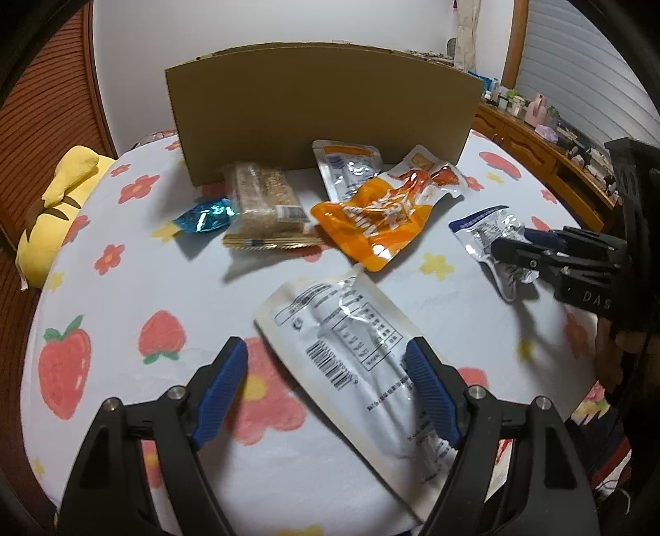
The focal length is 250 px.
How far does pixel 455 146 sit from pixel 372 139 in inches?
4.32

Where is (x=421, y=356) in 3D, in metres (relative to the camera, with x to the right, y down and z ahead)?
(0.039, 0.035, 0.098)

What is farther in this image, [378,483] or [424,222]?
[424,222]

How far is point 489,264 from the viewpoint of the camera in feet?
0.550

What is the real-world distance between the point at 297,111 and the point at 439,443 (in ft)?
0.801

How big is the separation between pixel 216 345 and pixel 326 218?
108mm

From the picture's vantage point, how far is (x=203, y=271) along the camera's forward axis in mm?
154

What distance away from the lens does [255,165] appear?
0.605 ft

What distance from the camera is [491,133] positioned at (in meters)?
1.082

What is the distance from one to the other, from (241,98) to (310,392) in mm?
209

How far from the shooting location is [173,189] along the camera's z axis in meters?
0.213

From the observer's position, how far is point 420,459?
0.087m

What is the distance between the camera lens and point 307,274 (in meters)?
0.158

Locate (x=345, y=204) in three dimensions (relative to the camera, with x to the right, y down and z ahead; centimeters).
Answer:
(1.2, -4.9, 17.6)

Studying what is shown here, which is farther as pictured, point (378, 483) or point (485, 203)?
point (485, 203)

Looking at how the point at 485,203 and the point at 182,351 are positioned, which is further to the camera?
the point at 485,203

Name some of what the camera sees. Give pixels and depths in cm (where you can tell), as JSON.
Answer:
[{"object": "grain bar", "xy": [264, 205], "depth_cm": 15.4}, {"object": "yellow plush", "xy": [54, 205]}, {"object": "fruit-print tablecloth", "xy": [123, 313], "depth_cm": 12.9}, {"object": "cardboard box", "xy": [322, 111], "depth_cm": 18.5}, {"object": "blue candy", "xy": [204, 217], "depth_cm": 16.3}, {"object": "long white pack", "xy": [354, 354], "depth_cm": 11.3}]

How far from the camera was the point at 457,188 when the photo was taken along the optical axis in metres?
0.212
